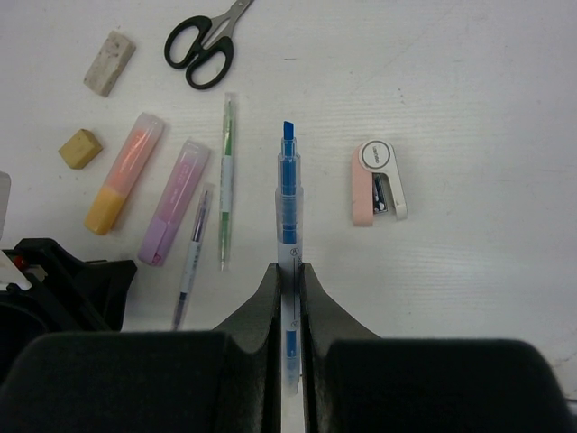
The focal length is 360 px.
Query: Splitting the image with a vertical line between the purple pen seen at (187,171) and the blue pen seen at (289,191), is the purple pen seen at (187,171) in the left or right part?
Result: left
Query: If they were exactly equal in size, which would fill more of the frame: the green pen seen at (227,164) or the blue pen seen at (289,191)?
Result: the blue pen
Query: Would the purple pen seen at (187,171) have to move leftward in the picture to reach its centre?
Result: no
Query: Assuming they are the same real size, which would fill more of this camera's frame, the blue pen seen at (289,191) or the purple pen seen at (187,171)?
Result: the blue pen
